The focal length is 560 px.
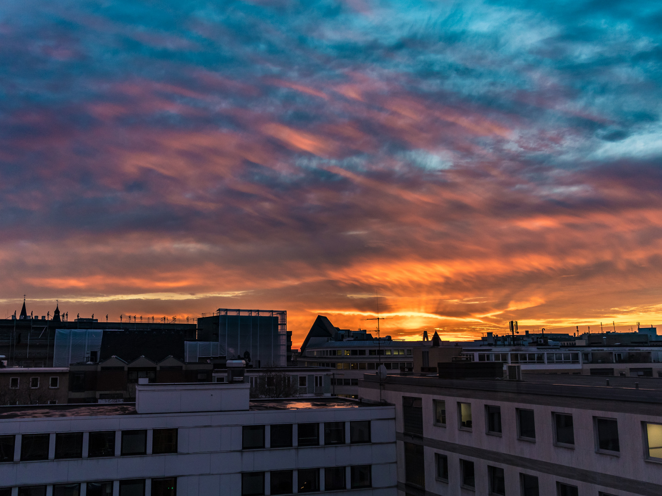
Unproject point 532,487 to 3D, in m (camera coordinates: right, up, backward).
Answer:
(12.87, -15.43, -36.43)

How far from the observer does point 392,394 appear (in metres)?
52.5

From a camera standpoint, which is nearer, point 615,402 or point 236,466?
point 615,402

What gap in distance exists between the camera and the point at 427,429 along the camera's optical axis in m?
46.7

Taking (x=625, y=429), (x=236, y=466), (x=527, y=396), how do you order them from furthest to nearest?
(x=236, y=466), (x=527, y=396), (x=625, y=429)

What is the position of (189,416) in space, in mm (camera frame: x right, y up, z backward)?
(-11370, -13607, -44874)

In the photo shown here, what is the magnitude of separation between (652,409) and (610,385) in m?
11.6

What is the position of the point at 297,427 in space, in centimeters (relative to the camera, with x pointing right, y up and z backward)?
(-286, -1534, -4786)

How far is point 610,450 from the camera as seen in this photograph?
31.4 m

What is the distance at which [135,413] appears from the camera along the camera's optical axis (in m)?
46.3

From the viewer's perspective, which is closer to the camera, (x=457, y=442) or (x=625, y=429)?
(x=625, y=429)

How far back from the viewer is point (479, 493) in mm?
40236

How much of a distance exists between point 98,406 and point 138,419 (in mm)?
14405

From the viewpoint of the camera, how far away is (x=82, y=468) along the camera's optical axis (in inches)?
1660

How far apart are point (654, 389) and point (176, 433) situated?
3372cm

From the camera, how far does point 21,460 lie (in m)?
41.3

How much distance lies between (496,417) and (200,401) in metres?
23.7

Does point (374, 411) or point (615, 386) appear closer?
point (615, 386)

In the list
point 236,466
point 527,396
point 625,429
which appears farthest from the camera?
point 236,466

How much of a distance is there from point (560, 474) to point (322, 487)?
2140 centimetres

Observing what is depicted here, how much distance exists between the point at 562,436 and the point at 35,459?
122 ft

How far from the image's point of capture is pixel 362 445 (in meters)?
49.7

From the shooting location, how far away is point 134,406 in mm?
56170
